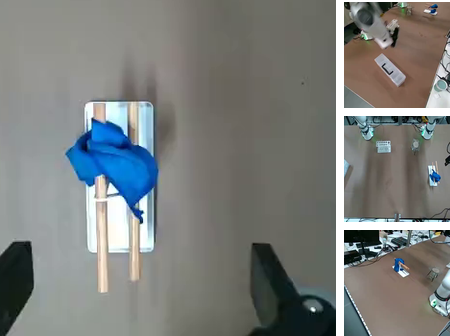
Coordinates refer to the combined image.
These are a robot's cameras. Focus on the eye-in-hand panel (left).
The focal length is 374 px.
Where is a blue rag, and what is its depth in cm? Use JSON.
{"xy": [112, 160], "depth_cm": 44.3}
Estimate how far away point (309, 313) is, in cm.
9.2
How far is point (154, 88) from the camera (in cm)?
59.1
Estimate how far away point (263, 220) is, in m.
0.61
